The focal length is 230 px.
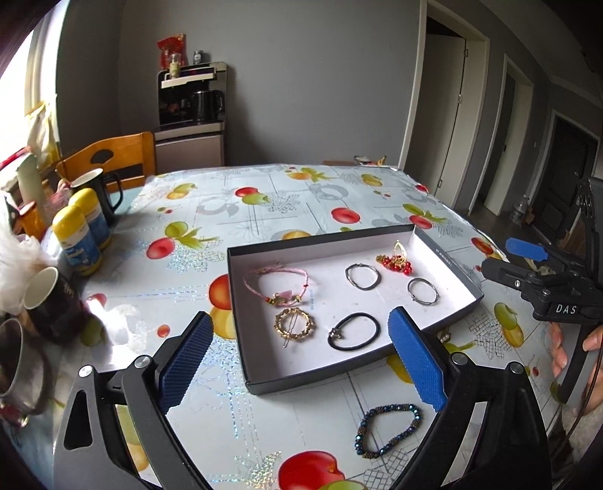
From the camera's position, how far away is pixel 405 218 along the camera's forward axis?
445 millimetres

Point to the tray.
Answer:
(241, 320)

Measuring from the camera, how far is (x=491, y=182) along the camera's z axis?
2347mm

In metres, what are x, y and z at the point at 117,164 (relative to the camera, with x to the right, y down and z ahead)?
(-0.584, -0.269, 0.524)

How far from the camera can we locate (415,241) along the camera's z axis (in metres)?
0.350

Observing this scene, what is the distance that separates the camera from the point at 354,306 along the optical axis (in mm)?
262

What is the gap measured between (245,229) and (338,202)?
203mm

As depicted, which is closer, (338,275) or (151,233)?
(338,275)

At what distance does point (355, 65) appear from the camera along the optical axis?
1.102m

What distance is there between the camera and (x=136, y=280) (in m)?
0.265

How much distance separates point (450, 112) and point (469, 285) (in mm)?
2375

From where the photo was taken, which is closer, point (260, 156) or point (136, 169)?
point (136, 169)

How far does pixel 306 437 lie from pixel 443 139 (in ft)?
8.491

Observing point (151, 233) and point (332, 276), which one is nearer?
point (332, 276)

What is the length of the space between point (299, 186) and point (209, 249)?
27.4cm

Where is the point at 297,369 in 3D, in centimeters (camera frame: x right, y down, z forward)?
(-0.4, 11.3, 19.8)

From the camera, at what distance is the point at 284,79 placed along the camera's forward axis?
43.13 inches

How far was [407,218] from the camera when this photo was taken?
17.53 inches
